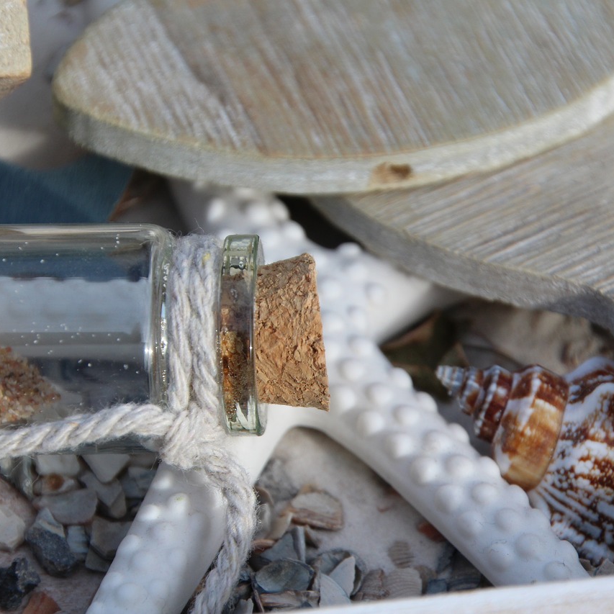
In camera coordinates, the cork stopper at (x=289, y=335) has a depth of 13 cm.
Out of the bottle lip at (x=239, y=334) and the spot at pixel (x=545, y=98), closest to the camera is the bottle lip at (x=239, y=334).
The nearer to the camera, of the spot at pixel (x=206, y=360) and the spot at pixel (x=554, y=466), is the spot at pixel (x=206, y=360).
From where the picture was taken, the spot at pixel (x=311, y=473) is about 16 cm away.
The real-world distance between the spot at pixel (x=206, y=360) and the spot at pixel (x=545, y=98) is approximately 7 cm.
